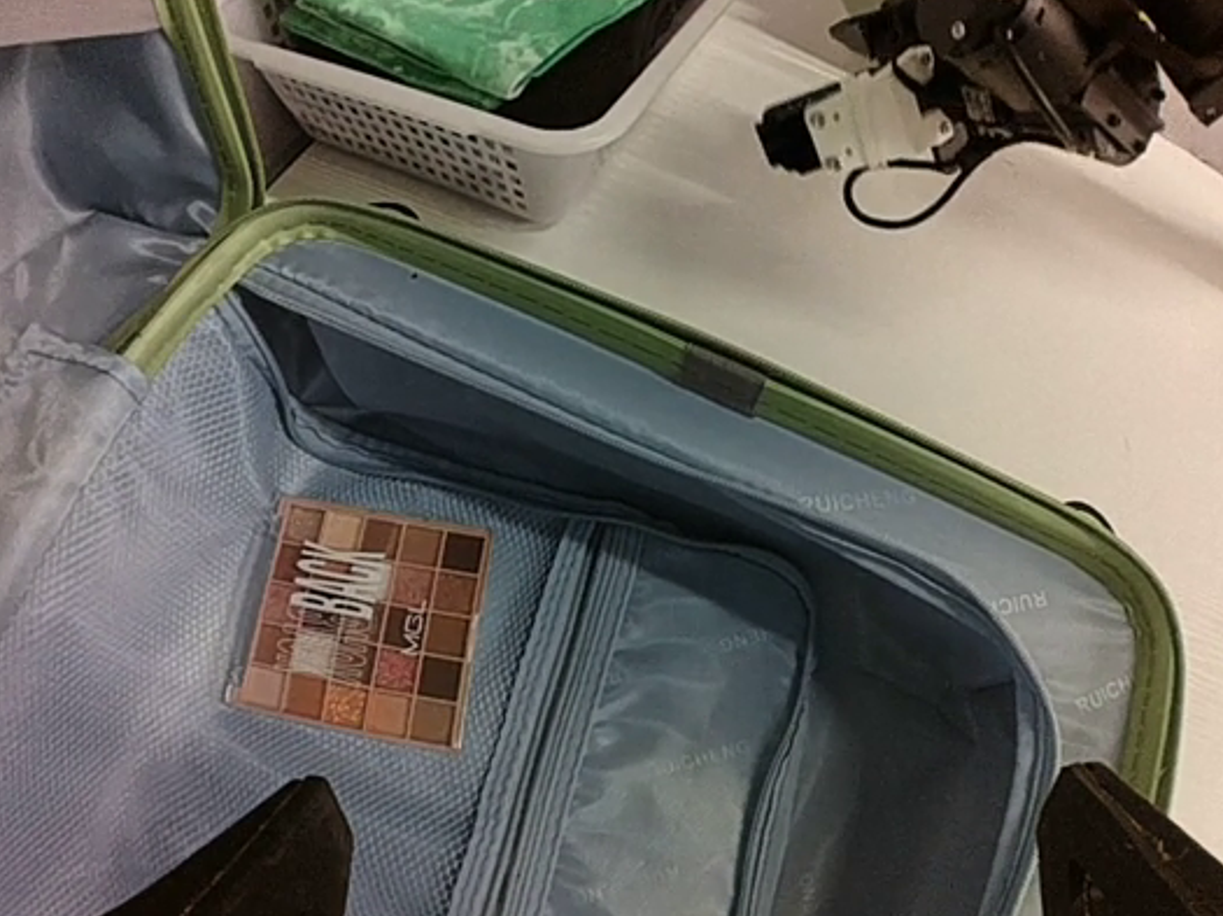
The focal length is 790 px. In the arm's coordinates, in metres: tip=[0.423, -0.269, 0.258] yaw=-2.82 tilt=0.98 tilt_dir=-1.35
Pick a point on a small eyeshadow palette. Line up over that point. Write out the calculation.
Small eyeshadow palette: pixel (364, 632)
Going straight down, the gripper lands at: (600, 848)
Gap right in the image ≈ -0.106 m
Gap up in the image ≈ 0.085 m
Image right, in the arm's axes = (cos(yaw), sin(yaw)) = (cos(-2.82), sin(-2.82)) = (-0.949, -0.316)
Image up, in the arm's axes = (-sin(yaw), cos(yaw)) = (0.316, -0.949)
Move = gap right * image right + gap up * image up = -0.106 * (-0.949, -0.316) + 0.085 * (0.316, -0.949) = (0.127, -0.047) m
New position = tip + move = (0.423, -0.269) + (0.127, -0.047) = (0.550, -0.316) m
Distance to move = sqrt(0.127^2 + (-0.047)^2) = 0.135 m
Lined up to begin with (within 0.02 m)? 0.135 >= 0.02, so no
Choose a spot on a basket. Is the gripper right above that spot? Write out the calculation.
Basket: pixel (513, 178)
Going straight down, the gripper lands at: (600, 848)
Gap right in the image ≈ -0.063 m
Gap up in the image ≈ 0.317 m
Image right, in the arm's axes = (cos(yaw), sin(yaw)) = (cos(-2.82), sin(-2.82)) = (-0.949, -0.316)
Image up, in the arm's axes = (-sin(yaw), cos(yaw)) = (0.316, -0.949)
Move = gap right * image right + gap up * image up = -0.063 * (-0.949, -0.316) + 0.317 * (0.316, -0.949) = (0.160, -0.281) m
New position = tip + move = (0.423, -0.269) + (0.160, -0.281) = (0.583, -0.550) m
Distance to move = sqrt(0.160^2 + (-0.281)^2) = 0.323 m
Lined up (within 0.02 m)? 0.323 >= 0.02, so no
